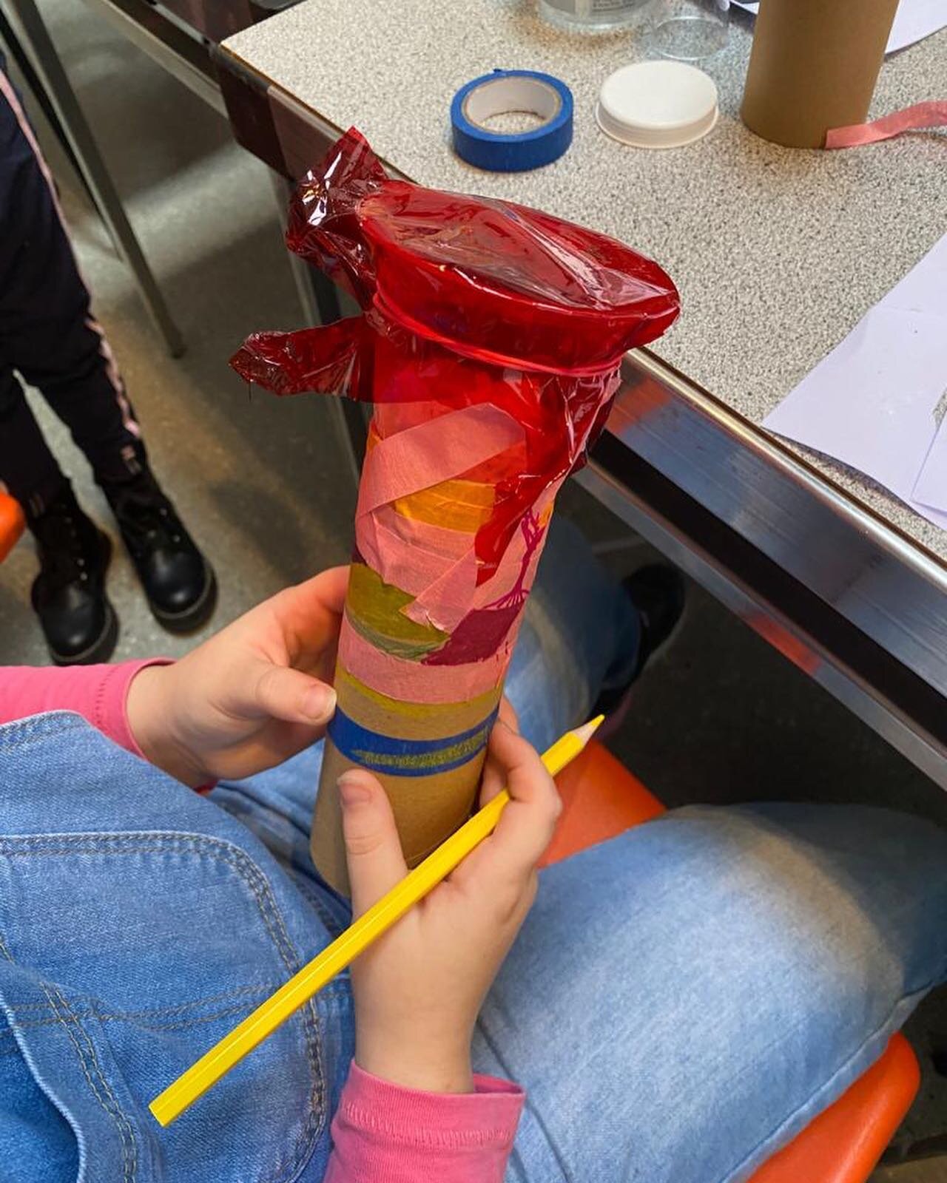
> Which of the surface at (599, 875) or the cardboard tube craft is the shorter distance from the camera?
cardboard tube craft
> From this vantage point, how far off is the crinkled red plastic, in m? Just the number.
0.380
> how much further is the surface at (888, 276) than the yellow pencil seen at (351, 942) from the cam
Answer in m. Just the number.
0.092
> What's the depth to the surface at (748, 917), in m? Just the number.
0.538
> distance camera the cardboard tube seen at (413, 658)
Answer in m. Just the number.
0.428
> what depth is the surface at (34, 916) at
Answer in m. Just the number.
0.454
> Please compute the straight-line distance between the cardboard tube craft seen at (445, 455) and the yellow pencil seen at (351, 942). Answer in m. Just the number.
0.156
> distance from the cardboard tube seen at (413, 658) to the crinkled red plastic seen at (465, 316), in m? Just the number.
0.107
